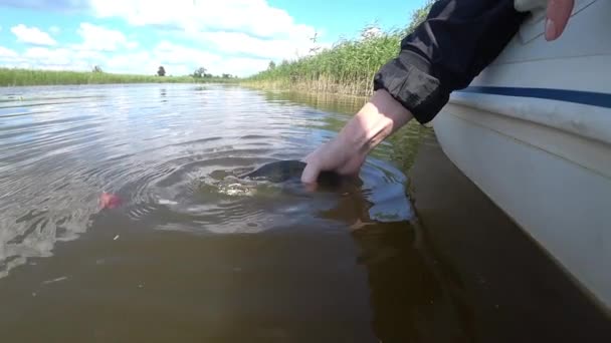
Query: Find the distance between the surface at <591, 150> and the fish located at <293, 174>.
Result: 50.5 cm.
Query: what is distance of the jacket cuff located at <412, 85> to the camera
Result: 63.2 cm.
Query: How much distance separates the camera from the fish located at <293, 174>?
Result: 80.6 cm.
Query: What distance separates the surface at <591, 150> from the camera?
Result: 42.1 cm.
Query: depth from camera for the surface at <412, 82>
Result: 63.2 cm.
